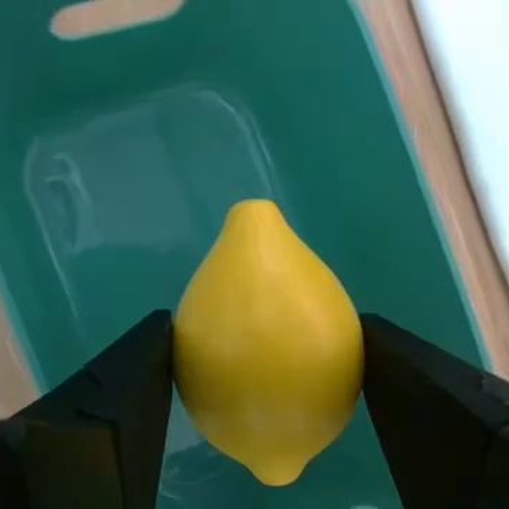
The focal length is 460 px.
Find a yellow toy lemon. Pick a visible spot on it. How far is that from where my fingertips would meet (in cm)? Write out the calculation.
Where the fingertips would meet: at (276, 339), depth ≈ 11.0 cm
Yellow toy lemon: at (267, 337), depth ≈ 9.1 cm
Forward = object depth - fingertip depth = 9.1 - 11.0 = -1.9 cm
Right of the fingertips ≈ -0.3 cm
Down from the fingertips ≈ -0.4 cm
Distance = sqrt(forward^2 + right^2 + down^2) = sqrt((-1.9)^2 + (-0.3)^2 + (-0.4)^2) = 2.0 cm
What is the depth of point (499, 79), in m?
0.19
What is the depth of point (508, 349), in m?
0.19
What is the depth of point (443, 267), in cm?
11.5
